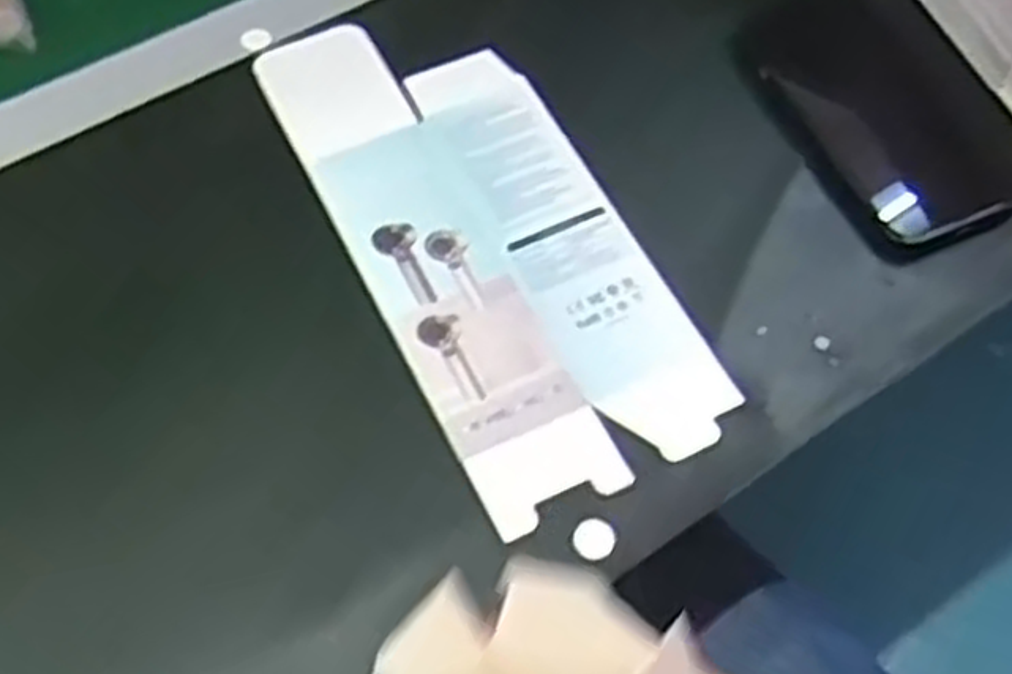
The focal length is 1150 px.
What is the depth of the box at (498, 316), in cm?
51.4
